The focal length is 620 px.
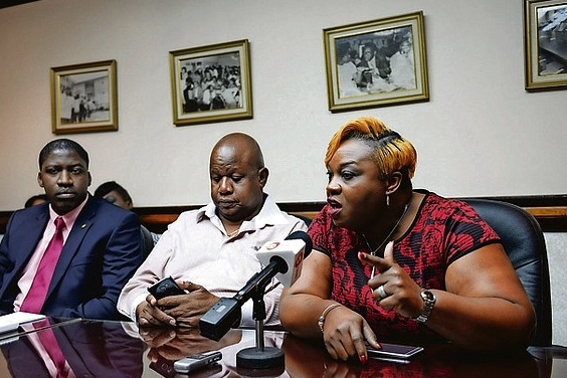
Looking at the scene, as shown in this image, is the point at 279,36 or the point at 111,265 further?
the point at 279,36

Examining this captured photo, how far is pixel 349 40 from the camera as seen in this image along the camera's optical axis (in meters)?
3.41

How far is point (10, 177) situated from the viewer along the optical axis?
4.45 m

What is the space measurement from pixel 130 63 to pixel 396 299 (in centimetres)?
320

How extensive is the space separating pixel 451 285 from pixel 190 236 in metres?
1.29

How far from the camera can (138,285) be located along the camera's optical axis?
245 cm

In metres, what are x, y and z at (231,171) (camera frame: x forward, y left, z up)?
(2.54, 0.21, 0.07)

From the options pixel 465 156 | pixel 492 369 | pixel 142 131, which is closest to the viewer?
pixel 492 369

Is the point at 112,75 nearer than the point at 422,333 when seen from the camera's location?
No

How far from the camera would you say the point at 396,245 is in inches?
68.0

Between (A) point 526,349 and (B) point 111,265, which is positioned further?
(B) point 111,265

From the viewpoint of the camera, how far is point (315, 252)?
1864 mm

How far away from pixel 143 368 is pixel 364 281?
659mm

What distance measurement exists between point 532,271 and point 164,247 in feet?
4.80

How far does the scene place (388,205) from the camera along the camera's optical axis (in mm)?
1754

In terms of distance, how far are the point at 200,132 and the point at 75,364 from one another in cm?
250

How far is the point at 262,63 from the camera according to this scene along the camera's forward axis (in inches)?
144

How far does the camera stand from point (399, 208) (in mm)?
1781

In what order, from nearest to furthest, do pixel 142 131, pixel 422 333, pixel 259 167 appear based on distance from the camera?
1. pixel 422 333
2. pixel 259 167
3. pixel 142 131

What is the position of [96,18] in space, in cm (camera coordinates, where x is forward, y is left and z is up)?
(416, 127, 116)

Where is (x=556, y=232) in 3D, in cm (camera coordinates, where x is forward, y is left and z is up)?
(303, -132, -21)

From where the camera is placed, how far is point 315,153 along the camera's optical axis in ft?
11.6

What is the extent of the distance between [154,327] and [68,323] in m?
0.28
